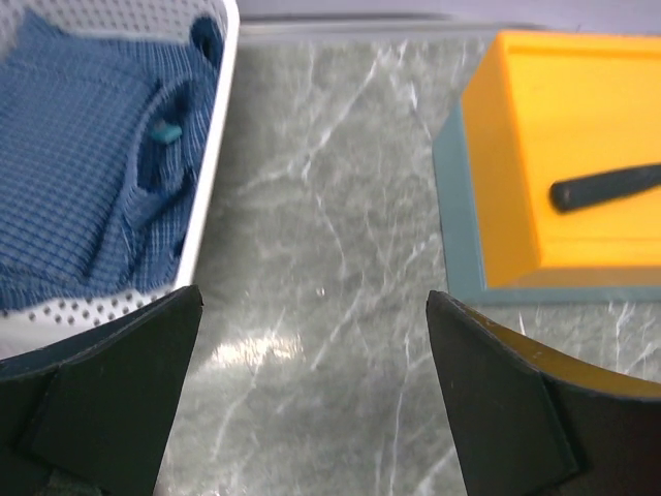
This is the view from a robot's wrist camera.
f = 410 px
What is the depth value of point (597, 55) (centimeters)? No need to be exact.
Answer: around 27 centimeters
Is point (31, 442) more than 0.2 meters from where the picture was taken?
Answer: no
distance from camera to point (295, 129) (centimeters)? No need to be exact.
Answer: around 40 centimeters
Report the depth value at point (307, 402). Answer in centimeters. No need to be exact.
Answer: around 33 centimeters
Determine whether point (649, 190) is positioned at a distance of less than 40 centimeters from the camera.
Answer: yes
